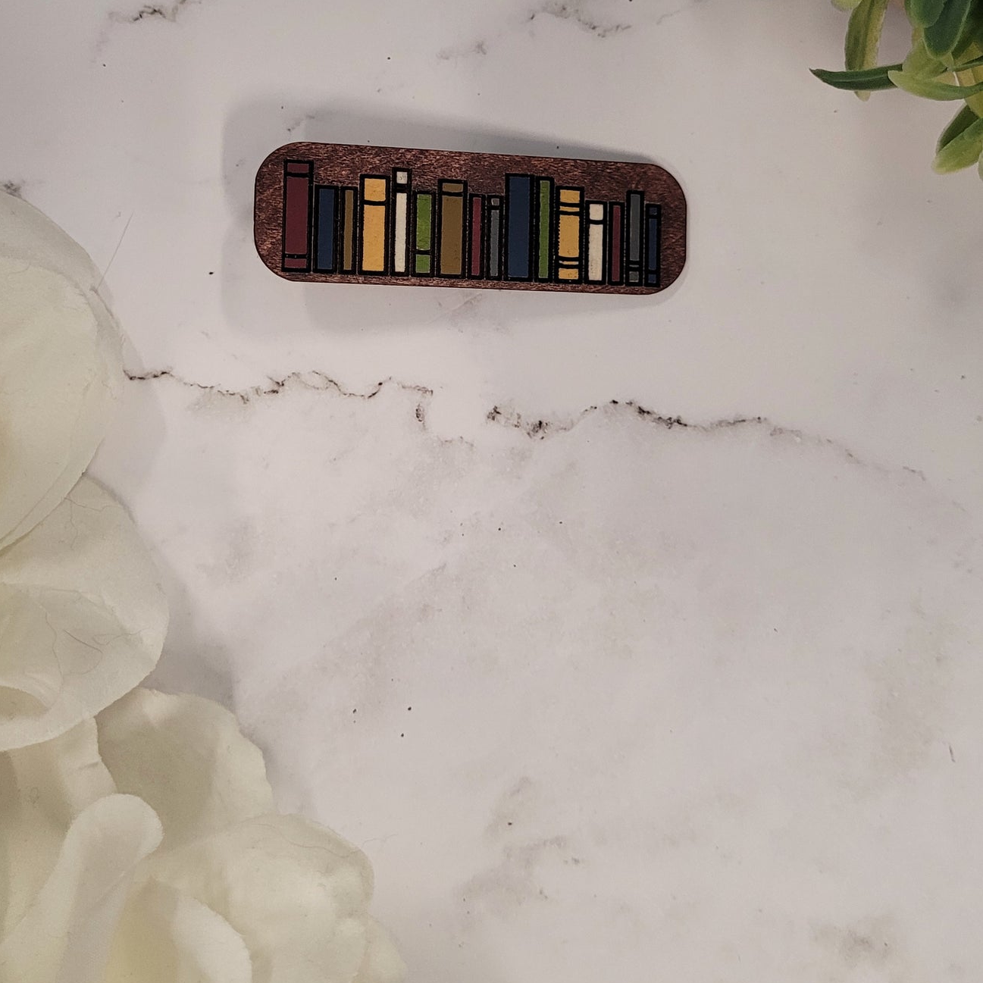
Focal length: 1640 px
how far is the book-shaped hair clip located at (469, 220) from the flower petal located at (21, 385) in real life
Close to 7 cm.
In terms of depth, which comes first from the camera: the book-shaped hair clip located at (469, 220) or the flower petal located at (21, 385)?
The flower petal, I think.
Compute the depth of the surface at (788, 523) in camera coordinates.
It's 26 cm away.
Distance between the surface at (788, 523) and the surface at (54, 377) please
About 12 cm apart.
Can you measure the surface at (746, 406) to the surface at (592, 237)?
I get 4 cm.
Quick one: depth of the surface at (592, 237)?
Its depth is about 25 cm.
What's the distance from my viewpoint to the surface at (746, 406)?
That's 26 cm.
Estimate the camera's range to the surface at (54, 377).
Estimated at 22 cm.
